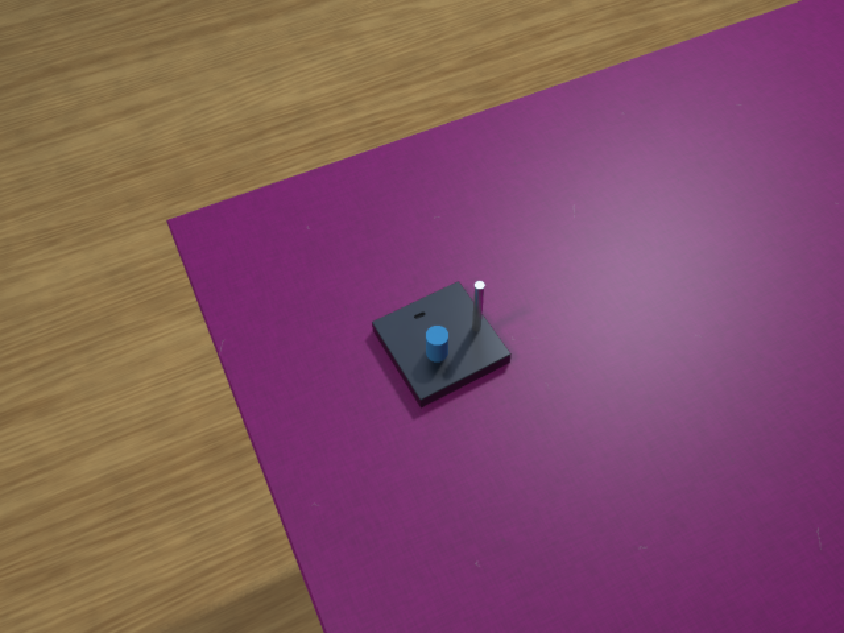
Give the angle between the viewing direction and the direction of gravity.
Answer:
33°
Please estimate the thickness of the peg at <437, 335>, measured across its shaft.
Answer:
1.8 cm
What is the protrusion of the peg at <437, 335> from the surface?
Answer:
2.7 cm
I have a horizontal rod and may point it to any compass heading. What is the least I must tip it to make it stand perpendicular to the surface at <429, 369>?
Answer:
90°
